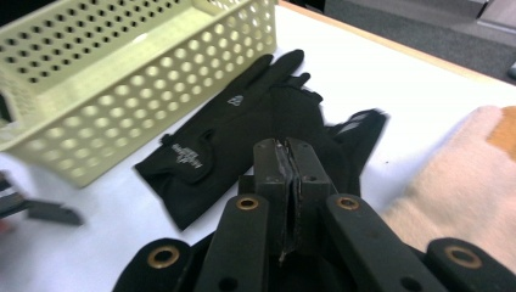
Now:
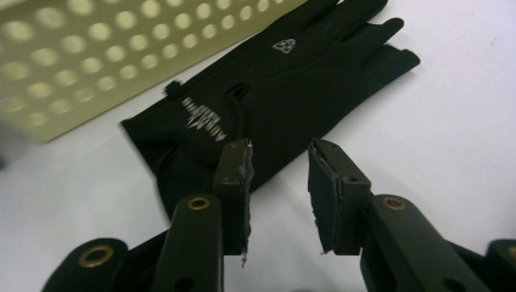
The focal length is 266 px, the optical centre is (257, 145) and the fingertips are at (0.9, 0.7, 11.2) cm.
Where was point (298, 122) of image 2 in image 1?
[246, 150]
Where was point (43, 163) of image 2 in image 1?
[83, 201]
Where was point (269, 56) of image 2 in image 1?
[226, 108]
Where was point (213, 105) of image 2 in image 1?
[193, 146]
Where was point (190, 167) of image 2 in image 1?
[182, 187]
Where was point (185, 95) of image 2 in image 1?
[174, 142]
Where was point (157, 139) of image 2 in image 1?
[159, 173]
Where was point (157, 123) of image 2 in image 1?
[157, 163]
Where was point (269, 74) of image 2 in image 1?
[226, 121]
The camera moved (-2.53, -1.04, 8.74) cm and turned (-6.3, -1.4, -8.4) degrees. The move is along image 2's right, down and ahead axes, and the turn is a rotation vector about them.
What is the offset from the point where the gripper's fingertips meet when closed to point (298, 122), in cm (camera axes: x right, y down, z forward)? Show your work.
In image 1: (246, 150)
Lens distortion: small
Without the rotation = (246, 150) rotated by (6.3, 1.4, 8.4) degrees = (254, 120)
Shift in x = 254 - 298 = -44 px
Pixels from centre = 254 - 257 = -3 px
Depth = (focal length * move right - pixels from centre * move ahead) / shift = (266 * (-2.53) - (-3) * 8.74) / (-44) = (-672.98 - (-26.22)) / (-44) = -646.76 / (-44) = 14.7 cm
Right of the camera = (x - centre x) * depth / focal length = (298 - 257) * 14.7 / 266 = 2.3 cm
Down from the camera = (y - centre y) * depth / focal length = (122 - 145) * 14.7 / 266 = -1.3 cm
Offset = (right, down, depth) - fingertips = (2.3, -1.3, 14.7) - (0.9, 0.7, 11.2) = (1.4, -2.0, 3.5) cm
Between the fingers? no
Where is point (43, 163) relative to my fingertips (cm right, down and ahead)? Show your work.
In image 1: (83, 201)
Lens distortion: small
Without the rotation = (83, 201) rotated by (6.3, 1.4, 8.4) degrees = (90, 146)
Shift in x = 90 - 43 = 47 px
Pixels from centre = 90 - 257 = -167 px
Depth = (focal length * move right - pixels from centre * move ahead) / shift = (266 * (-2.53) - (-167) * 8.74) / 47 = (-672.98 - (-1459.58)) / 47 = 786.6 / 47 = 16.7 cm
Right of the camera ~ -13.6 cm
Down from the camera ~ 1.1 cm
Offset = (right, down, depth) - fingertips = (-13.6, 1.1, 16.7) - (0.9, 0.7, 11.2) = (-14.5, 0.4, 5.5) cm
Between the fingers? no
